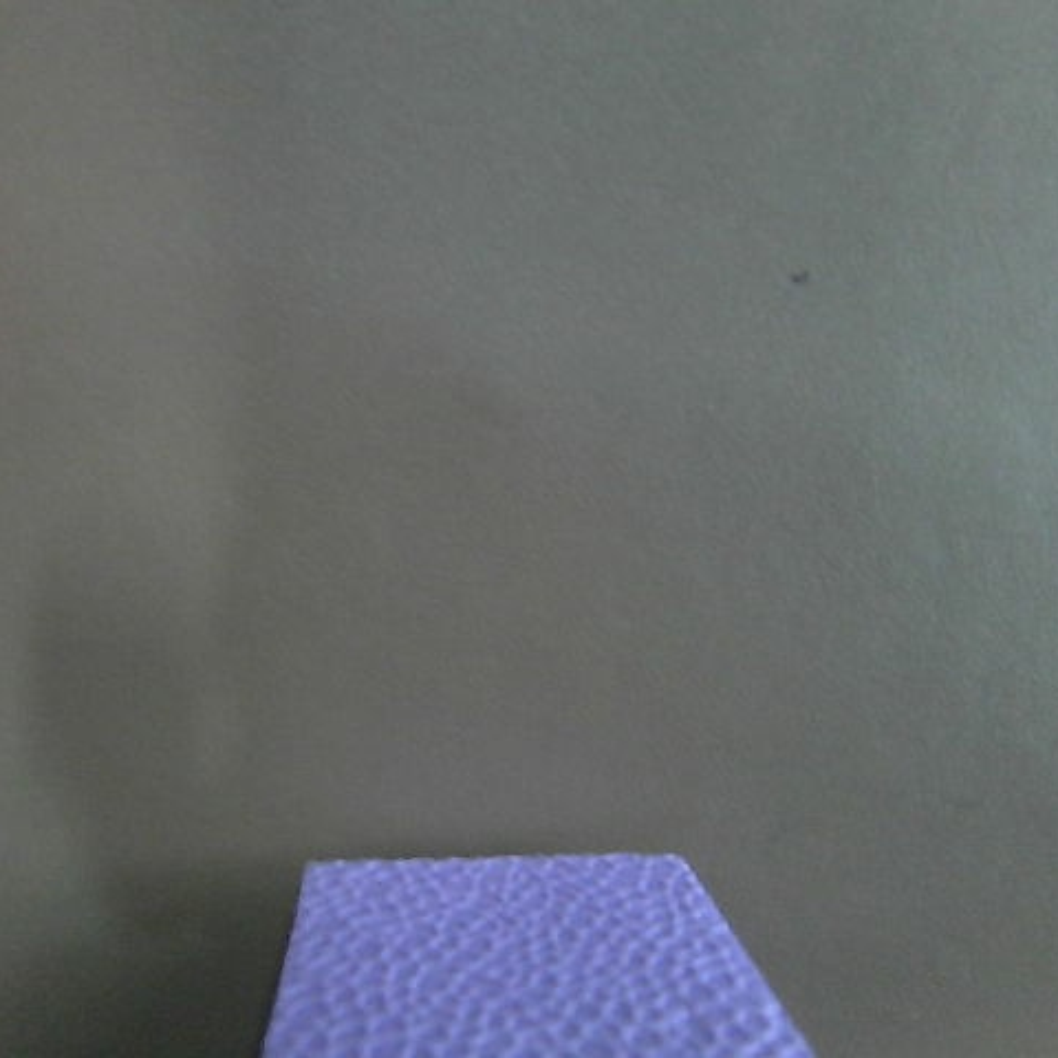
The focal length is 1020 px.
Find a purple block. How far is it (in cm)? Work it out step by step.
Position in the image: (589, 957)
Edges: (287, 956), (748, 956)
Size in pixels = 748 − 287 = 461 px
True size ≈ 5.8 cm
Distance = focal length × true size / size in pixels = 1020 × 5.8 / 461 = 12.8 cm
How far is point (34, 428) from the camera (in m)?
0.166
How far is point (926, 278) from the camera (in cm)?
16.8
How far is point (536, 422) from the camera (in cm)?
16.8
